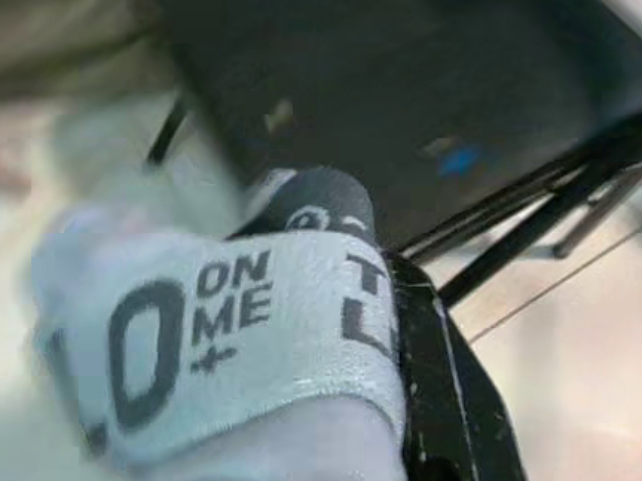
Query: I need the actual distance from point (271,376) to point (538,276), not the on-screen one.
Result: 80.2 cm or so.
Query: Q: distance between point (624,153) and point (39,88)?
Result: Just about 74.6 cm.
Query: Quick one: point (624,153) or point (153,397), which is farther out from the camera?
Result: Point (624,153) is further away.
